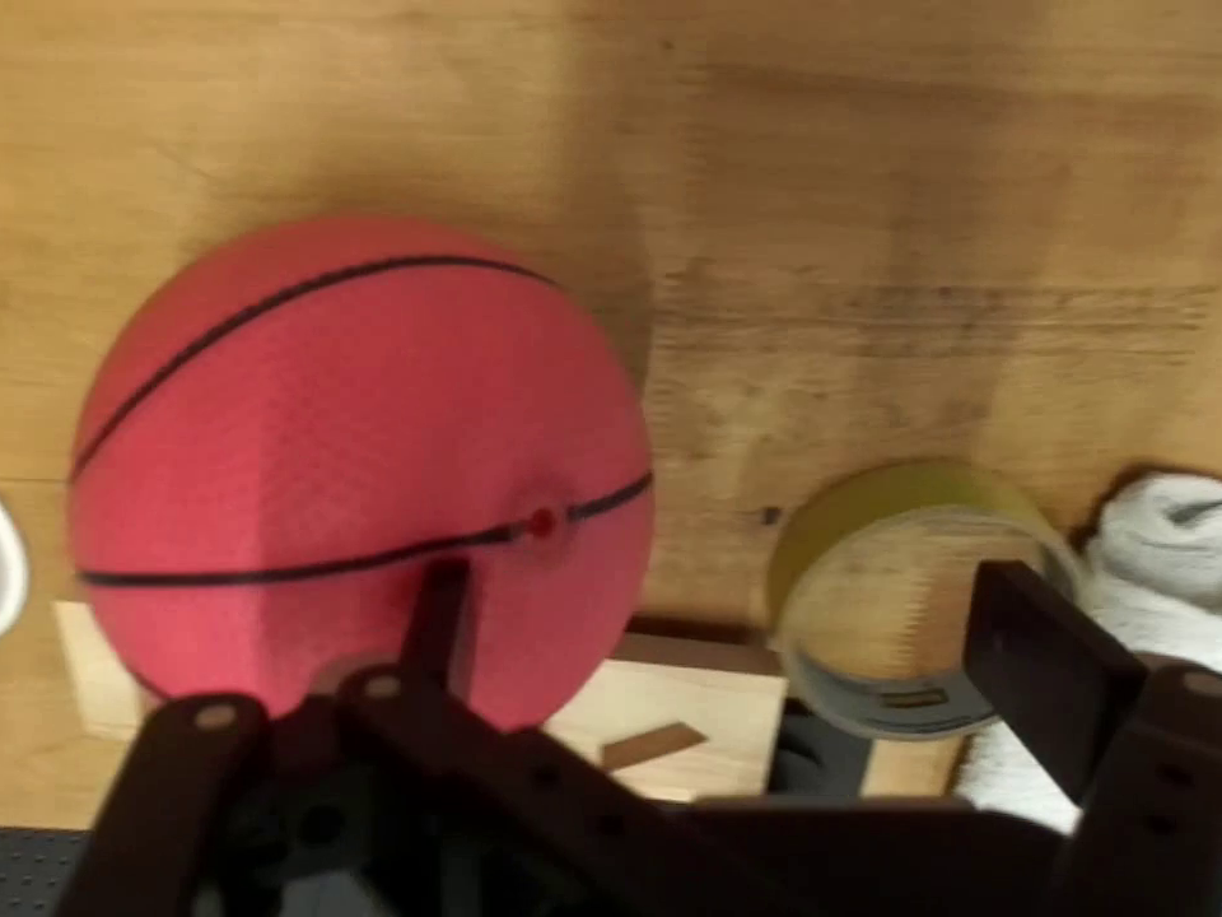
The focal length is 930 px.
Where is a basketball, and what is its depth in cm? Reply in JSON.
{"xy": [359, 418], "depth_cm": 15.2}
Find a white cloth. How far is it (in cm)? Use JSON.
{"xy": [1220, 558], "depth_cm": 25.1}
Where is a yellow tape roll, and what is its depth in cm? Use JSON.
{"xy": [919, 492], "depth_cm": 24.5}
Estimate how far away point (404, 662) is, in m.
0.120
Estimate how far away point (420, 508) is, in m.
0.154
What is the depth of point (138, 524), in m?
0.152
